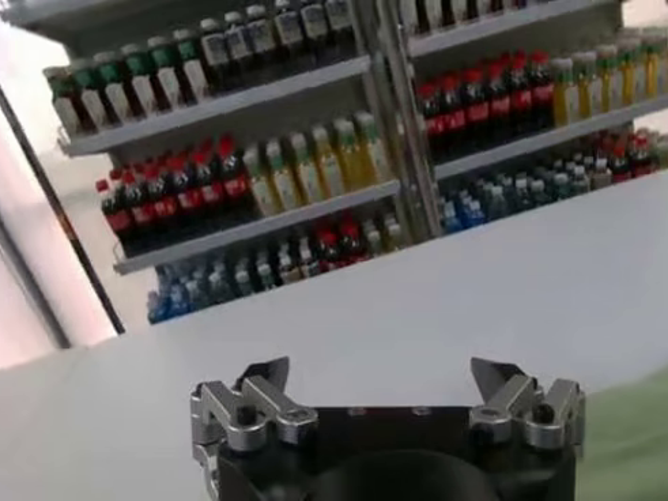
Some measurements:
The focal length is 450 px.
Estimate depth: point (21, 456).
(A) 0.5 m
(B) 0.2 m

A

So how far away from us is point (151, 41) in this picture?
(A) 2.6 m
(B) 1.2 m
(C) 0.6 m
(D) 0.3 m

B

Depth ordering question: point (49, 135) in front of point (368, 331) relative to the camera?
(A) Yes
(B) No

B

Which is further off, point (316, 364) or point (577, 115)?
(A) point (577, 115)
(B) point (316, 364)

A

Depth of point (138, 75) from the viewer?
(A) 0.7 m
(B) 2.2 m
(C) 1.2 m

C

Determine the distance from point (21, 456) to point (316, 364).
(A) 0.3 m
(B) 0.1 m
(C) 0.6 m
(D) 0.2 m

A

